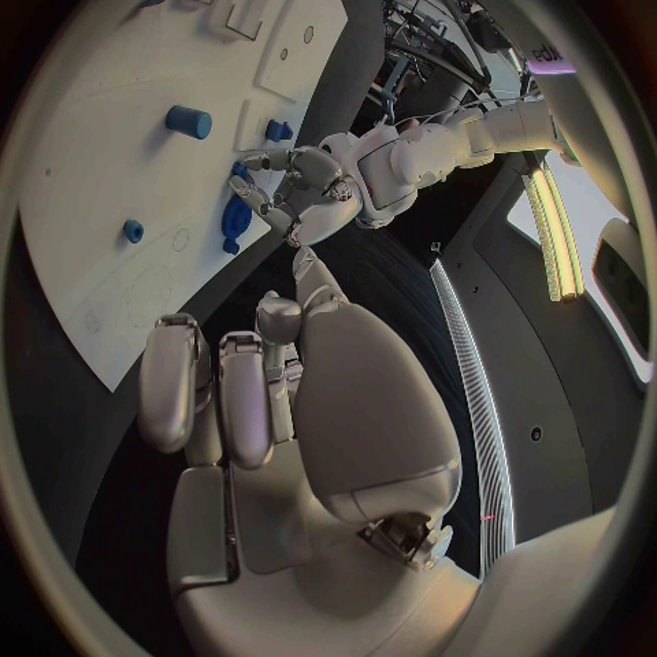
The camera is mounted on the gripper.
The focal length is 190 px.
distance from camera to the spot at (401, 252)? 266.6 centimeters from the camera.
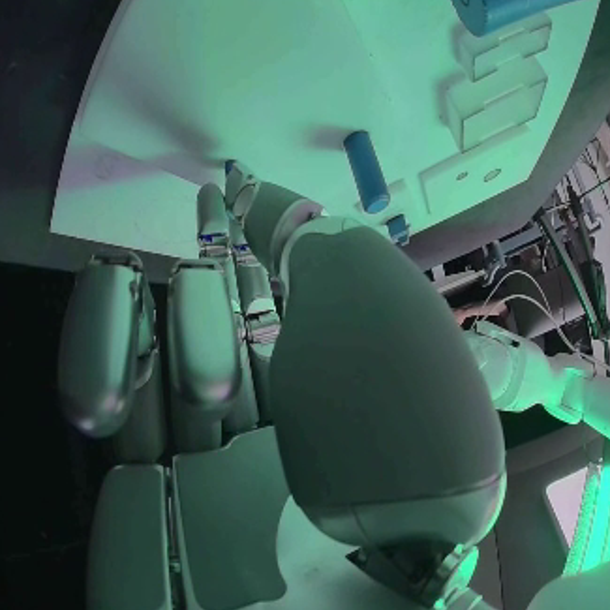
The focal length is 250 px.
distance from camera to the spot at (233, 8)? 6.3 centimeters from the camera.
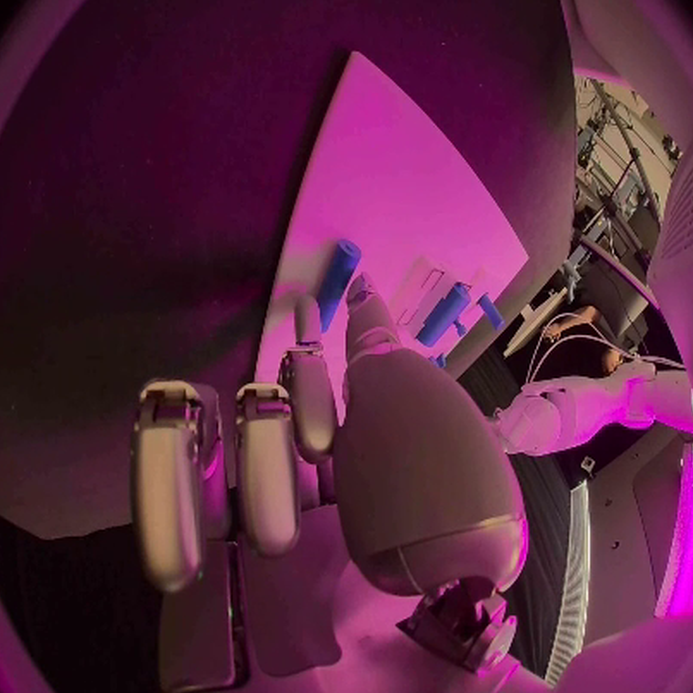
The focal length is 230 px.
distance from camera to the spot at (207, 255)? 9.5 centimeters from the camera.
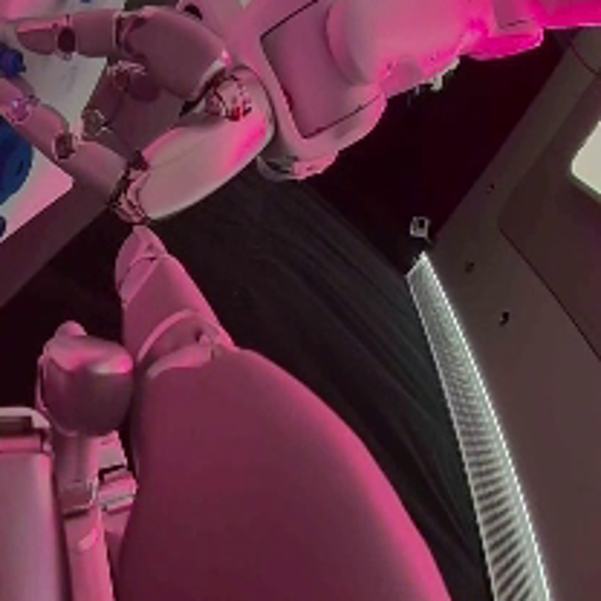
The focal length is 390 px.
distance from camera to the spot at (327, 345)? 167.4 centimeters from the camera.
